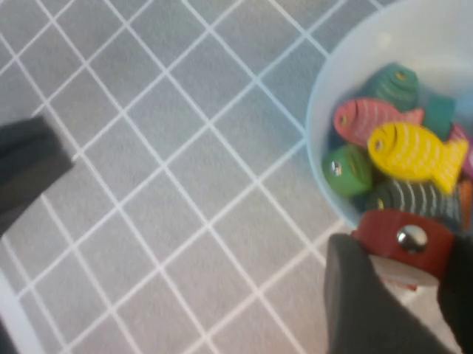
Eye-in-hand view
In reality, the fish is 2.5 cm wide.
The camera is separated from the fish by 19.6 cm.
